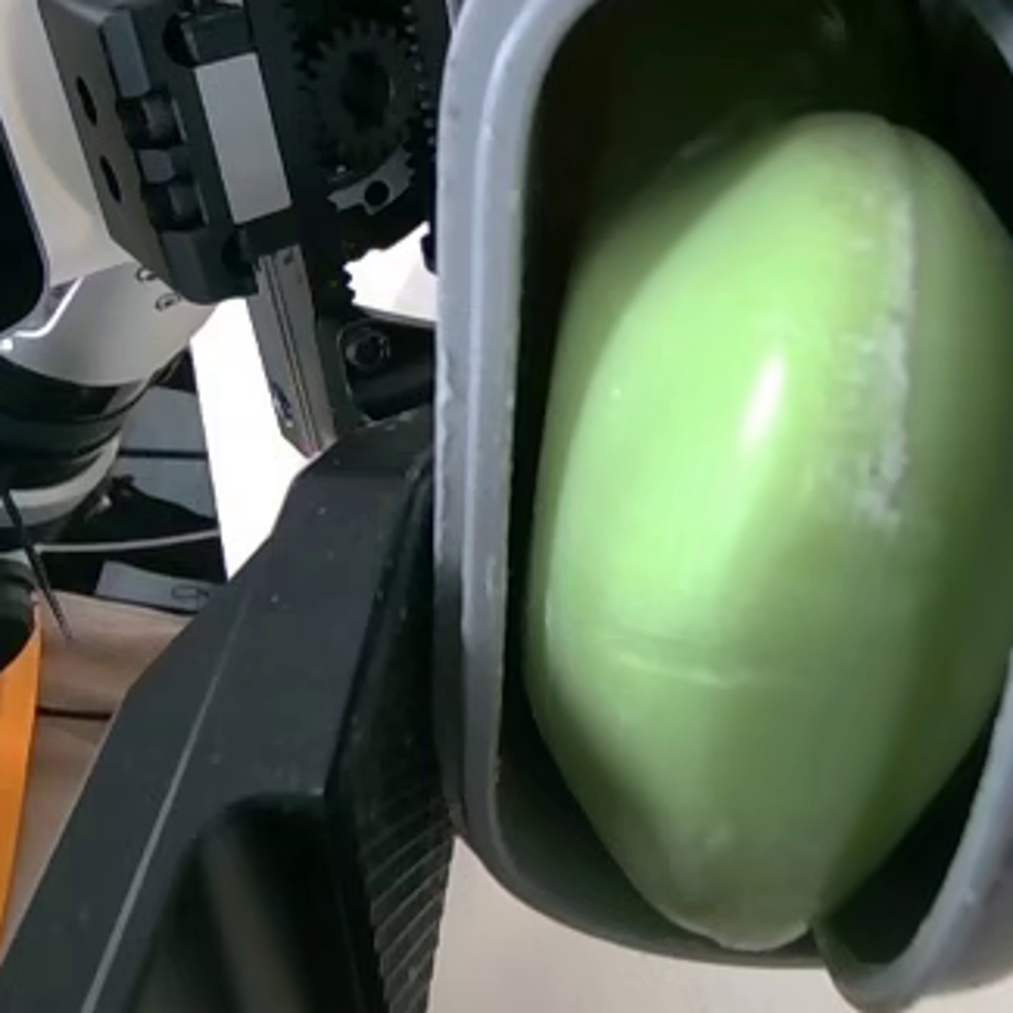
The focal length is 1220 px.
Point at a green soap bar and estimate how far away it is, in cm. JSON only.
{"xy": [790, 465], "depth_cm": 5.5}
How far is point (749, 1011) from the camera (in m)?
0.18
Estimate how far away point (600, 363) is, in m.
0.06
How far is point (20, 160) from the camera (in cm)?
14.7
